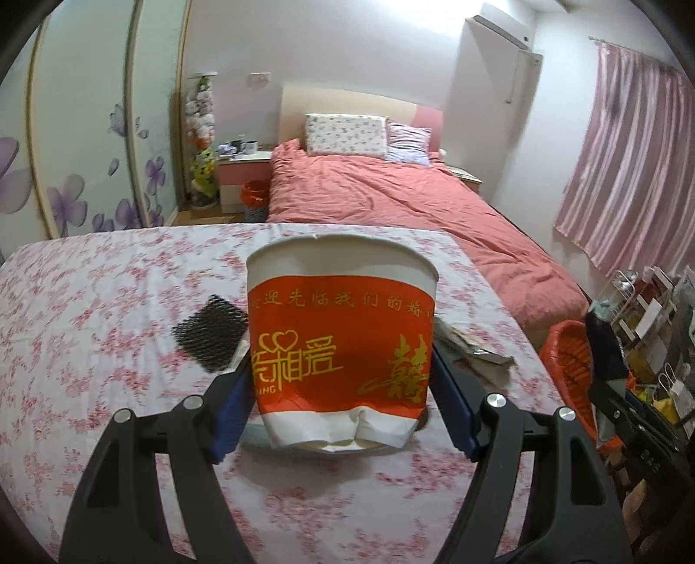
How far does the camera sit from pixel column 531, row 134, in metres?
2.15 metres
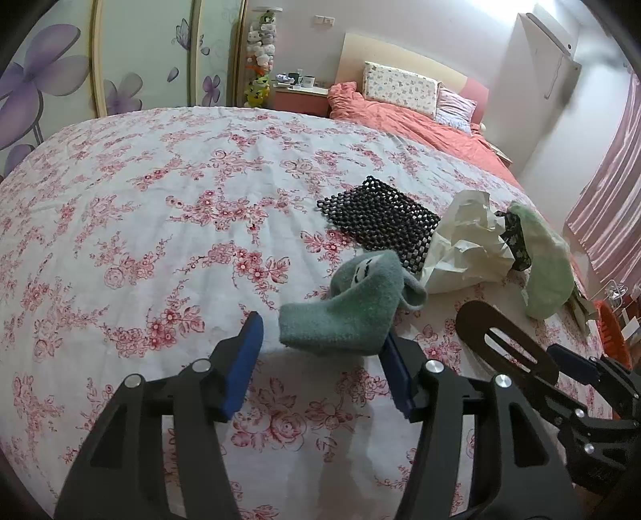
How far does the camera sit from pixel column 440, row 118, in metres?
1.68 metres
